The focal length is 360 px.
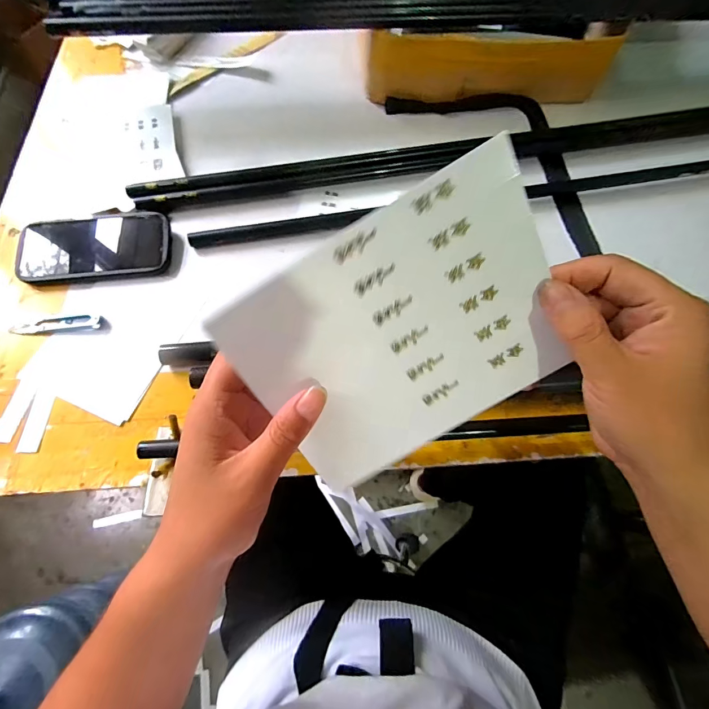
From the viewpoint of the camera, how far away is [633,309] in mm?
177

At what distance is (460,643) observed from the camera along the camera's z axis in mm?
377

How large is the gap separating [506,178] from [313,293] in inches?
4.01

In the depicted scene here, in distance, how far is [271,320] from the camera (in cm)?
18.5

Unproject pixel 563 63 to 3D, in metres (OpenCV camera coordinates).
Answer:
(0.294, -0.410, 0.505)

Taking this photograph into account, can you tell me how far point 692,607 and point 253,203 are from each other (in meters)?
0.55

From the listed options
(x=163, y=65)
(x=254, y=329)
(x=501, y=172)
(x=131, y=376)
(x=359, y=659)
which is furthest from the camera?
(x=163, y=65)

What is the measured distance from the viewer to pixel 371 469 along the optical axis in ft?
0.71

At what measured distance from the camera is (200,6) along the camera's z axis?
453 millimetres

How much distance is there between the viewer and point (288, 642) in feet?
1.24

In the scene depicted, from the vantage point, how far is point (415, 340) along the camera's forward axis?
0.639 ft

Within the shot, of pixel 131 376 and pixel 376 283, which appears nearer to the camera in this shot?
pixel 376 283

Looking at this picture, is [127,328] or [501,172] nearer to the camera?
[501,172]

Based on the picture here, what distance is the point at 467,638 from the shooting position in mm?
387

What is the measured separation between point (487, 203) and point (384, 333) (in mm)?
78

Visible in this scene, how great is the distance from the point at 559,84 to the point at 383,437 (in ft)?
2.04

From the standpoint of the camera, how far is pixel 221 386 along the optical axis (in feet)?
0.63

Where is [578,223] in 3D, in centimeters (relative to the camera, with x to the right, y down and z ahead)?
(29.1, -17.0, 46.7)

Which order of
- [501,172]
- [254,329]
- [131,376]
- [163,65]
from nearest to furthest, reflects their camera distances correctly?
[501,172], [254,329], [131,376], [163,65]

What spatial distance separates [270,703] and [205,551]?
28.0 centimetres

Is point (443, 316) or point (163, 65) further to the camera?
point (163, 65)

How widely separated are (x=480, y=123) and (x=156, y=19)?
45.0 cm

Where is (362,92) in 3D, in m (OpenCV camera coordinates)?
(0.012, -0.405, 0.553)
